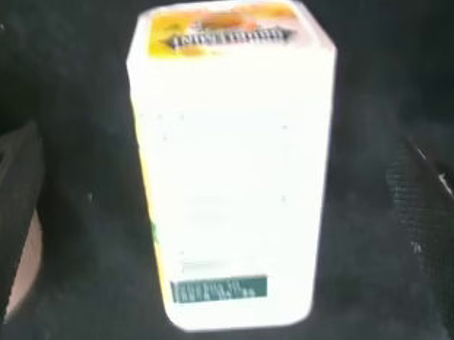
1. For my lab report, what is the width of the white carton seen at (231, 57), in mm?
About 38 millimeters
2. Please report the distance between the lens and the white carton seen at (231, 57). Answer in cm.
About 8.8 centimeters
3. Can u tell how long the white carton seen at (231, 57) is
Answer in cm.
About 8.4 centimeters
